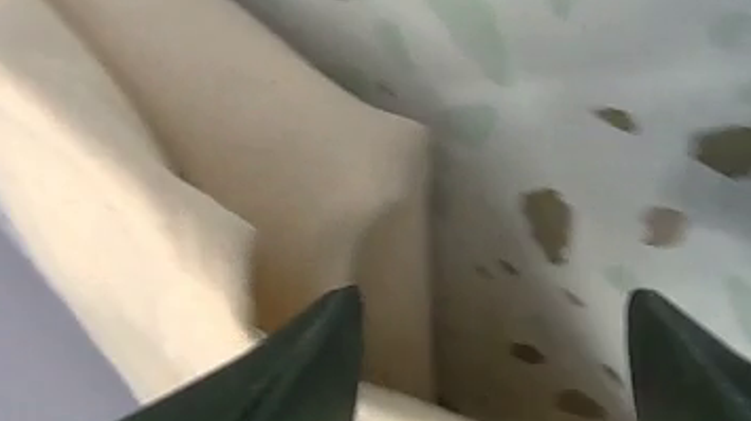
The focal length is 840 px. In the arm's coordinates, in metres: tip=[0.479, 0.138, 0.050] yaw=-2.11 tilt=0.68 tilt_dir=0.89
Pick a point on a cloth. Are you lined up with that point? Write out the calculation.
Cloth: at (85, 151)
Where the gripper would land if lowered straight down: (607, 195)
Gap right in the picture: about -0.096 m
Gap up in the picture: about 0.000 m
Picture right, in the arm's axes = (cos(yaw), sin(yaw)) = (cos(-2.11), sin(-2.11)) = (-0.513, -0.858)
Picture up, in the arm's axes = (-sin(yaw), cos(yaw)) = (0.858, -0.513)
Move = gap right * picture right + gap up * picture up = -0.096 * (-0.513, -0.858) + 0.000 * (0.858, -0.513) = (0.049, 0.082) m
Goal = tip + move = (0.479, 0.138) + (0.049, 0.082) = (0.528, 0.220) m
Length of the move = sqrt(0.049^2 + 0.082^2) = 0.096 m
Lined up (within 0.02 m)? 0.096 >= 0.02, so no
